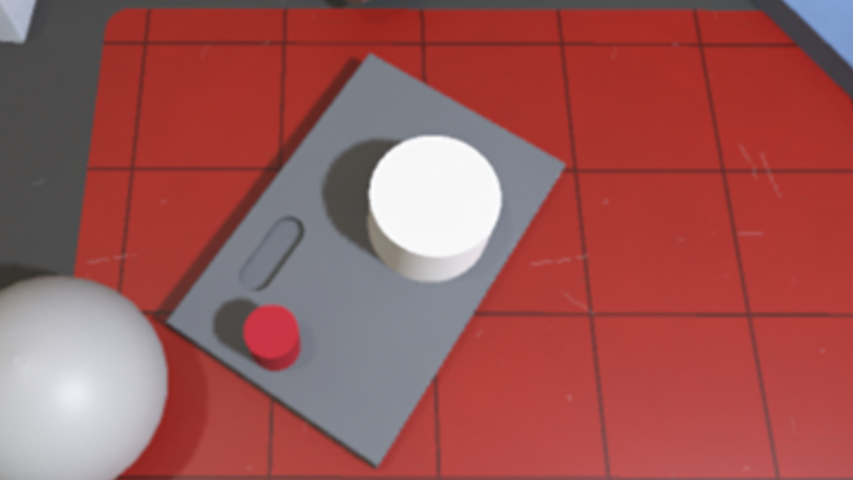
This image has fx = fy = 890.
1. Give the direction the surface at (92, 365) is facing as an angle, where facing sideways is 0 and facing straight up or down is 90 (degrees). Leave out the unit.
55
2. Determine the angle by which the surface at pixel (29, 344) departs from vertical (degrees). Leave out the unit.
81
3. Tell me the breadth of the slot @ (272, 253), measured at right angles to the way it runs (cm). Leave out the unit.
1
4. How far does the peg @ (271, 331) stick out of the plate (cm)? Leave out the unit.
2
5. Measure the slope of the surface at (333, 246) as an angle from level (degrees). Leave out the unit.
0
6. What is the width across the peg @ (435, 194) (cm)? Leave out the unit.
4
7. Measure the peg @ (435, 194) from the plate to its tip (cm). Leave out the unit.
3
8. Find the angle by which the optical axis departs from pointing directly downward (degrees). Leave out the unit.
21
